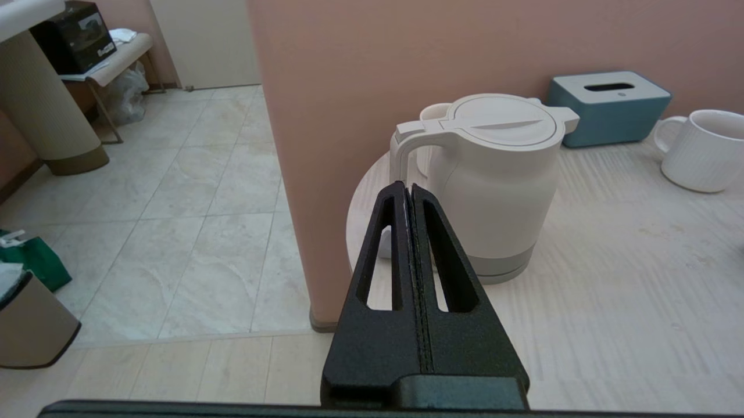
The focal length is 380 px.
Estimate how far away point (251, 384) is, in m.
1.162
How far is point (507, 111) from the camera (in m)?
0.406
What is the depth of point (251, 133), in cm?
223.7
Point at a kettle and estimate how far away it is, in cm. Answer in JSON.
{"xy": [497, 135], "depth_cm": 37.9}
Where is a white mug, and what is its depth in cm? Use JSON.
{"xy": [704, 158], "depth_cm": 55.6}
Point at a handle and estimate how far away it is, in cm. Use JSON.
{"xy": [680, 119], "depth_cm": 59.2}
